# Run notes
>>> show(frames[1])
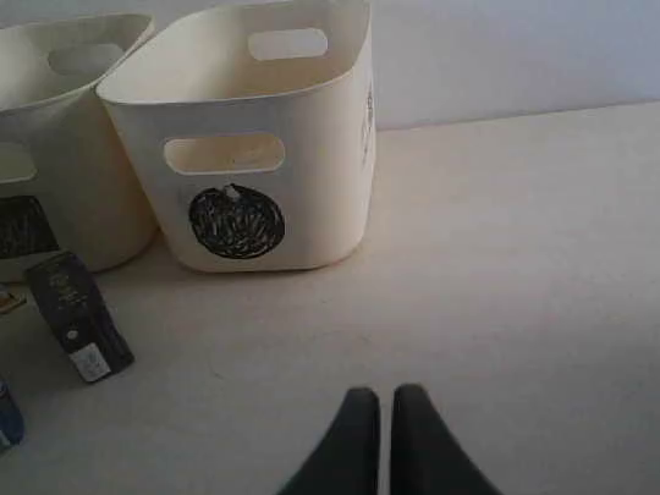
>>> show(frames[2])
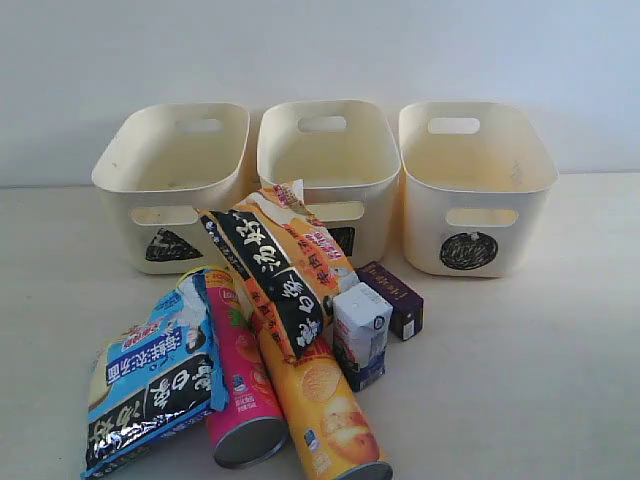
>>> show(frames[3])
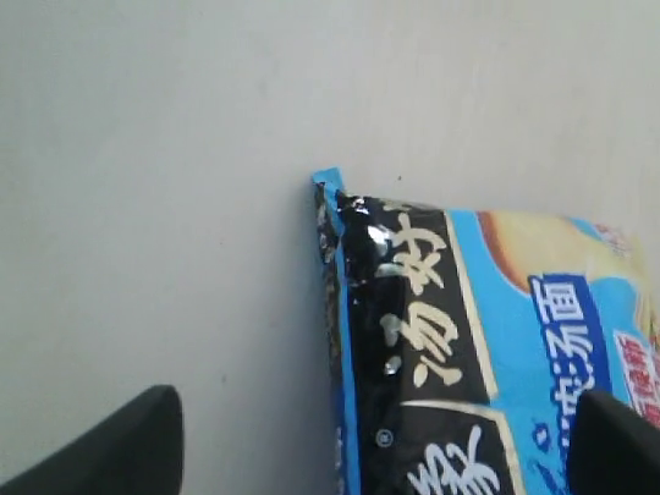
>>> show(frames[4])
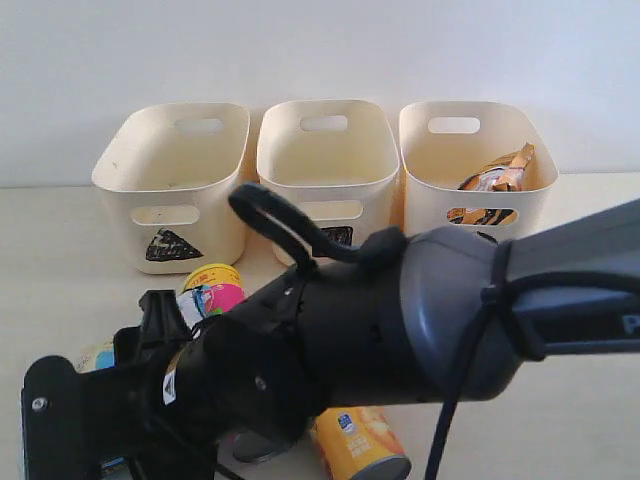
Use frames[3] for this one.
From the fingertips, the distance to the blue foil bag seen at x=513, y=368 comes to 3.0 inches.
